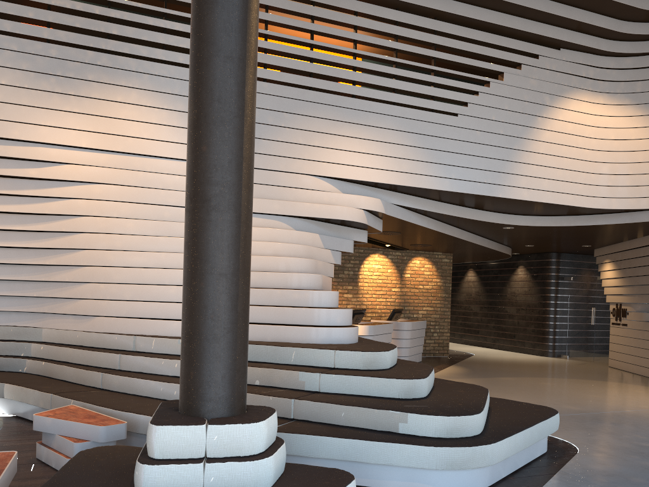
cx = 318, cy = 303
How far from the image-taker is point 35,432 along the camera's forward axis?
17.4ft

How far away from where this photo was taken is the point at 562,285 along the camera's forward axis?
1439 centimetres

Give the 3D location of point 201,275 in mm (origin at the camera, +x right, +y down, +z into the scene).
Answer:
(-624, -152, 2985)

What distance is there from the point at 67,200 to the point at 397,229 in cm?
516

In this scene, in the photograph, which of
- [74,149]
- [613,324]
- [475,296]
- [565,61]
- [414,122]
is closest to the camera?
[74,149]

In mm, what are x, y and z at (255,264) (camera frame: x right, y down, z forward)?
(-682, -430, 6123)

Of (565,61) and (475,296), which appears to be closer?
(565,61)

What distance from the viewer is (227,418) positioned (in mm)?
2971

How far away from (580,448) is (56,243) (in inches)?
228

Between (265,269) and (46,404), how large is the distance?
100 inches

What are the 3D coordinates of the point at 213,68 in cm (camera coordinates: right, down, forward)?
(-55, -125, 296)

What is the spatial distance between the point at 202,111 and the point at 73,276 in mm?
3830

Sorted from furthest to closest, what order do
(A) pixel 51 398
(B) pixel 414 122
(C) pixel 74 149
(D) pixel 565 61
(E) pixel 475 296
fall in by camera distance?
(E) pixel 475 296 > (D) pixel 565 61 > (B) pixel 414 122 > (C) pixel 74 149 > (A) pixel 51 398

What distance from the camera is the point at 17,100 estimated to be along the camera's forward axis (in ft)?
18.8

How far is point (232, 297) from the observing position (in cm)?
302

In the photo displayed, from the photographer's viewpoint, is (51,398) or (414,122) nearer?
(51,398)

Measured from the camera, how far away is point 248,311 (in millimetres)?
3152

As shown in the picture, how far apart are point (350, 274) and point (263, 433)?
9886 mm

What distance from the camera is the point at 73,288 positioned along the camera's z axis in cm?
615

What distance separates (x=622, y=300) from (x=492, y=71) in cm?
651

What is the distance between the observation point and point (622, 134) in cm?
867

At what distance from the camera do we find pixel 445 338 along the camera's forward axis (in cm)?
1371
